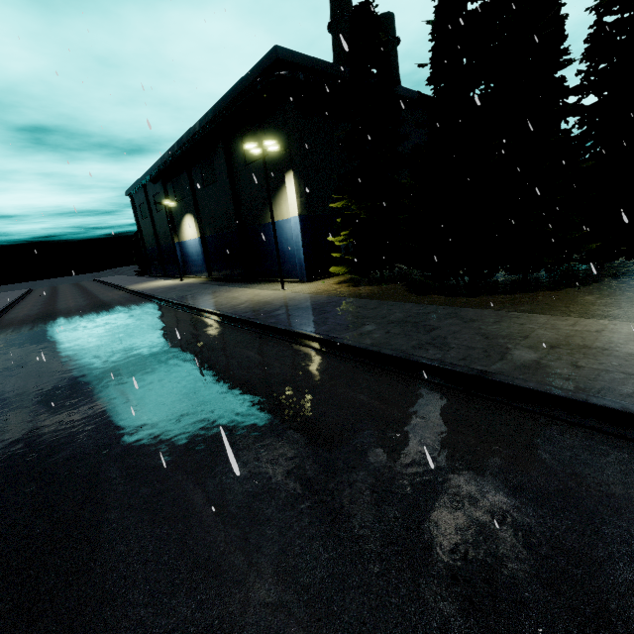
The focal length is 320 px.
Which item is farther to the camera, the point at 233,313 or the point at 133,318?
the point at 133,318

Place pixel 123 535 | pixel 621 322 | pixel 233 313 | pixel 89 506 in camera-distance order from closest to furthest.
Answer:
pixel 123 535, pixel 89 506, pixel 621 322, pixel 233 313

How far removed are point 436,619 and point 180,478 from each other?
161 inches

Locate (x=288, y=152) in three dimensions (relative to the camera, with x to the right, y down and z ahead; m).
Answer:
(-2.06, -12.03, 23.12)

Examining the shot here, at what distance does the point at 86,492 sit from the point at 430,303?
13.1 metres

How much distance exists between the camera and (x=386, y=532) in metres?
3.89

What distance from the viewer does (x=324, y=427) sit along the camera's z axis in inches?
244

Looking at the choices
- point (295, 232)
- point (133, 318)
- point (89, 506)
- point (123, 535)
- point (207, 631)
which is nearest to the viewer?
point (207, 631)

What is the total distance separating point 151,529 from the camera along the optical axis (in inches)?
172

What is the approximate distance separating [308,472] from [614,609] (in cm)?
359

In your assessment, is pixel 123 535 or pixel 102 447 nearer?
pixel 123 535

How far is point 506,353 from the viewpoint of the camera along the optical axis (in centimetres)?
783

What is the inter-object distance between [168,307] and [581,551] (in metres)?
23.7

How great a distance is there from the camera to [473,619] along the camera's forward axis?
2.95 metres

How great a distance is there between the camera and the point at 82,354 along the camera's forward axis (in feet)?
44.3

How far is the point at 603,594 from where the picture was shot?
301 centimetres

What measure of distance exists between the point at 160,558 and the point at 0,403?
9.18 metres

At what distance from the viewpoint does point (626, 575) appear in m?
3.14

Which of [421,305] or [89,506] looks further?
[421,305]

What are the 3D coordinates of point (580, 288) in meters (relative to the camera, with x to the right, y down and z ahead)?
(10.99, -1.18, 13.25)

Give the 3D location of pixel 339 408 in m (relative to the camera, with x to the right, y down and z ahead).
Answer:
(0.48, 1.96, 6.79)

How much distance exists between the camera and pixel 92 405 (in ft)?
27.7

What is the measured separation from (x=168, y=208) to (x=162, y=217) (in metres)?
4.92
